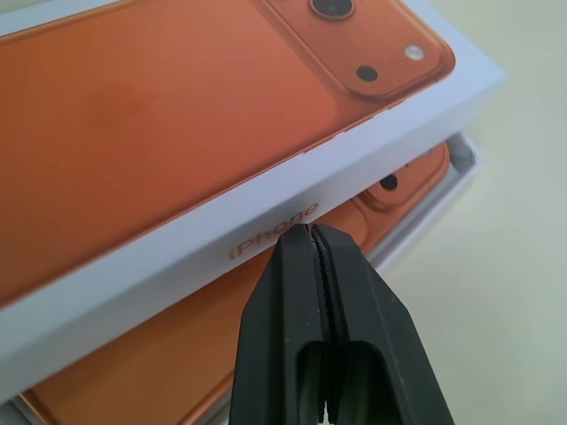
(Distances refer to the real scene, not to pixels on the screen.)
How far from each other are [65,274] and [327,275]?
0.06 meters

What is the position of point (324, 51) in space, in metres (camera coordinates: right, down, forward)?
(0.015, -0.053, 0.114)

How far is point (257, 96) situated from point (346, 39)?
4.1 centimetres

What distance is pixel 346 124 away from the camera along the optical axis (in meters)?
0.10

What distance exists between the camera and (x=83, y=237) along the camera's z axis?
80 millimetres

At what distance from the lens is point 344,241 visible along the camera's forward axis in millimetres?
79

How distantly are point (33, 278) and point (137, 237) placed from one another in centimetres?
2.3

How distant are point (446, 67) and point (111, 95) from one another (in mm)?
104

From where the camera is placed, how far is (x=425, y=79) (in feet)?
0.36

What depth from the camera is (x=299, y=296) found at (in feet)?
0.21

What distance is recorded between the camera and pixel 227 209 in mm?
85

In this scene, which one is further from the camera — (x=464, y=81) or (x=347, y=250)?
(x=464, y=81)

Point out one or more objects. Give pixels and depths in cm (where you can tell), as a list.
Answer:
- orange phone (176, 373)
- white box (431, 213): 14.0 cm

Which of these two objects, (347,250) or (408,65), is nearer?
(347,250)

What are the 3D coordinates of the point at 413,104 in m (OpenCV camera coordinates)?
(0.041, -0.032, 0.105)

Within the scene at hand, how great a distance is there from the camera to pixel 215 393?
87 millimetres

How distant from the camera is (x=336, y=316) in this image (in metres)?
0.06

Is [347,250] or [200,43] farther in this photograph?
[200,43]
